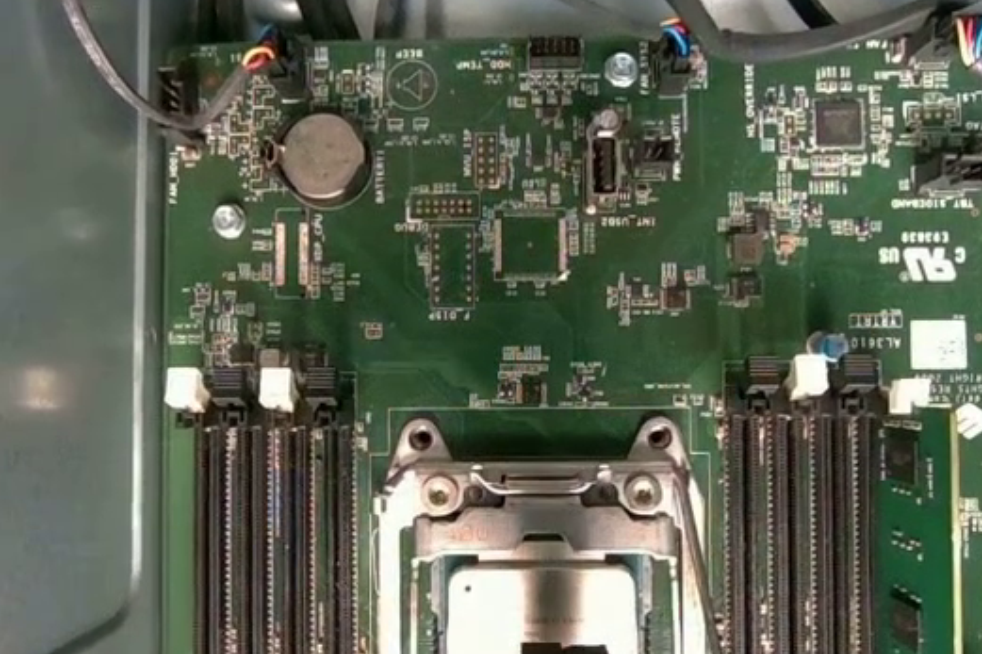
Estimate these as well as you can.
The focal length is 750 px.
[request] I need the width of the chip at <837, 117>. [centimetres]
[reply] about 1.1cm
